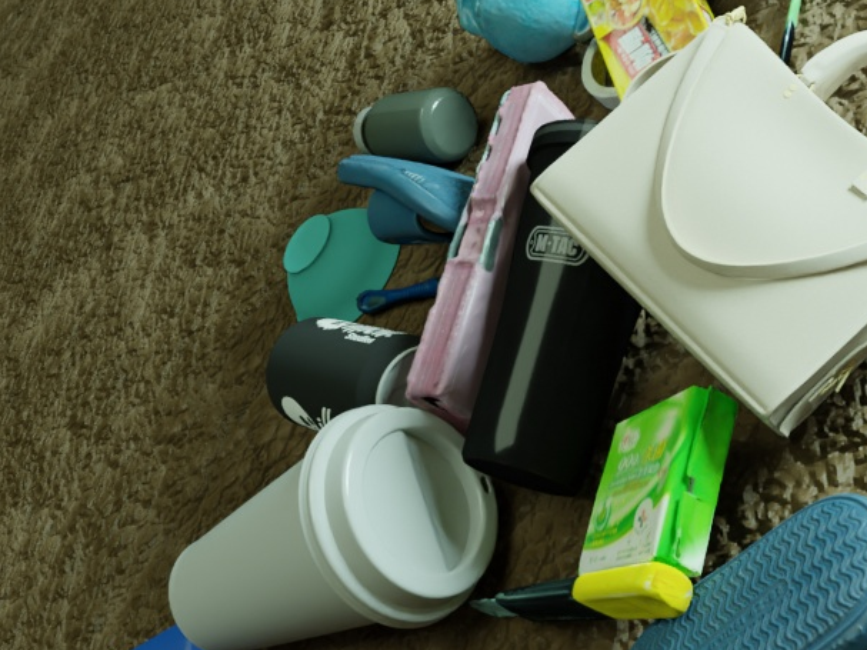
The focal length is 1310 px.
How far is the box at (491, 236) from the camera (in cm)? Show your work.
Opposite edges: (543, 81), (429, 412)
Actual size across the view ≈ 22.7 cm
Apparent size = √((543 − 429)² + (412 − 81)²) = 350 px
Depth = focal length × actual size / apparent size = 1310 × 22.7 / 350 = 85.0 cm
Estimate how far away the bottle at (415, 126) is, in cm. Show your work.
Opposite edges: (358, 113), (478, 133)
Actual size across the view ≈ 9.8 cm
Apparent size = √((478 − 358)² + (133 − 113)²) = 122 px
Depth = focal length × actual size / apparent size = 1310 × 9.8 / 122 = 105.2 cm
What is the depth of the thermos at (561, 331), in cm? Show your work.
Opposite edges: (592, 122), (509, 483)
Actual size across the view ≈ 22.2 cm
Apparent size = √((592 − 509)² + (483 − 122)²) = 370 px
Depth = focal length × actual size / apparent size = 1310 × 22.2 / 370 = 78.6 cm
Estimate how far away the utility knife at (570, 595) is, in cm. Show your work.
Opposite edges: (472, 602), (692, 598)
Actual size across the view ≈ 11.5 cm
Apparent size = √((692 − 472)² + (602 − 598)²) = 220 px
Depth = focal length × actual size / apparent size = 1310 × 11.5 / 220 = 68.5 cm
